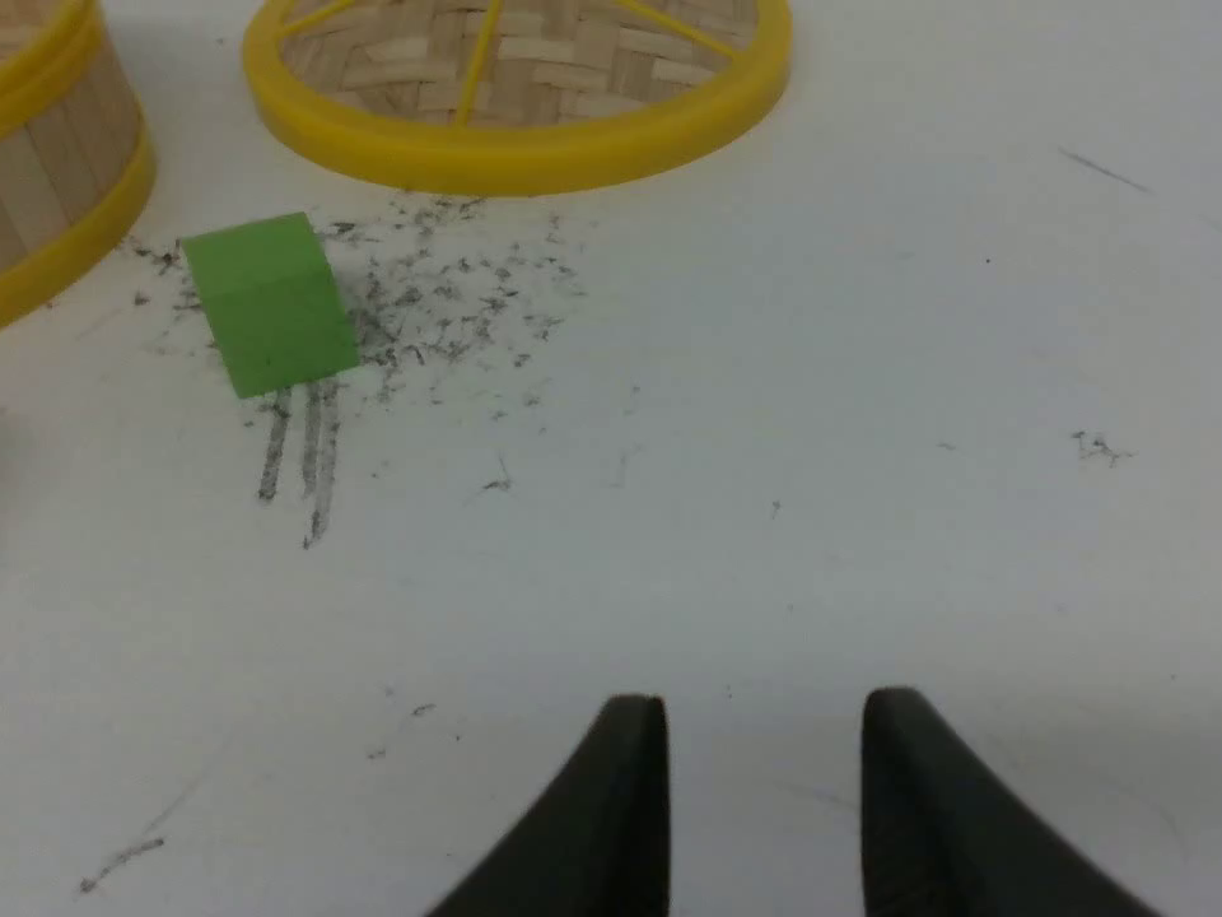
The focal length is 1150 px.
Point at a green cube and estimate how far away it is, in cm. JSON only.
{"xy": [271, 302], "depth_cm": 30.8}
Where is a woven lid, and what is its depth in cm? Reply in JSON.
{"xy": [513, 158], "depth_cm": 38.9}
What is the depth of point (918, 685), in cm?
25.2
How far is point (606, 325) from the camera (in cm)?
34.7
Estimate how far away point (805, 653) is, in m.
0.259
